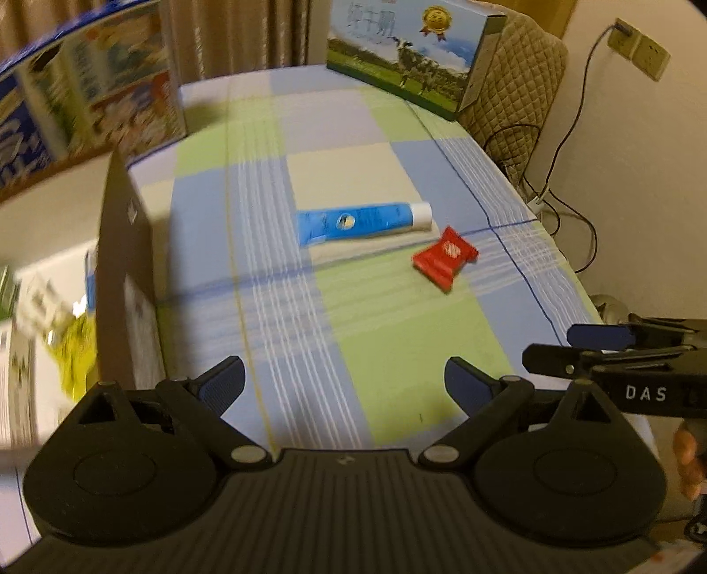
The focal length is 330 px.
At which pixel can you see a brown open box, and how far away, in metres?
[126,274], 0.207 metres

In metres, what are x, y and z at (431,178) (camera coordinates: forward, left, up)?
(0.404, -0.111, 0.132)

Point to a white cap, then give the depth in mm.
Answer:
(421, 216), 333 mm

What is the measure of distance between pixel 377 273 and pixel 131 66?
376 millimetres

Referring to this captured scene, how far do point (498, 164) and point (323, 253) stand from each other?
76.6cm

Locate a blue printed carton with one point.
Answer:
(89,97)

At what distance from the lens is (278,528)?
41 millimetres

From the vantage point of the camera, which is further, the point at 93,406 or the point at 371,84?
the point at 371,84

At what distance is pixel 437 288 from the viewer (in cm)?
31.9

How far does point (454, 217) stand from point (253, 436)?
1.036 ft

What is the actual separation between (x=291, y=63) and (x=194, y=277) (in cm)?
135.1

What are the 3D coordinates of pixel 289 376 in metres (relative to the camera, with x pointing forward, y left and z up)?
(0.259, 0.046, -0.080)

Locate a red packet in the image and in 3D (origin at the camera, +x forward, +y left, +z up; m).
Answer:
(445,257), at (0.314, -0.098, 0.022)

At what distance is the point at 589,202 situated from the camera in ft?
2.273

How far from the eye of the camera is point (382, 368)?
0.890 ft

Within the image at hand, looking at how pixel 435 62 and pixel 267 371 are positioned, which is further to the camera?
pixel 435 62

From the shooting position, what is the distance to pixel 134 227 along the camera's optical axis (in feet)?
0.829

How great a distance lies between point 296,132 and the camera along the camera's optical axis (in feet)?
1.402

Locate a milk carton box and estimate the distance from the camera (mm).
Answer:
(411, 58), 439 mm

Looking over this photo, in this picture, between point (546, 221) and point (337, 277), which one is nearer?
point (337, 277)

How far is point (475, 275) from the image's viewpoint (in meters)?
0.331

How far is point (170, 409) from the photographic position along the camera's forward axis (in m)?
0.075
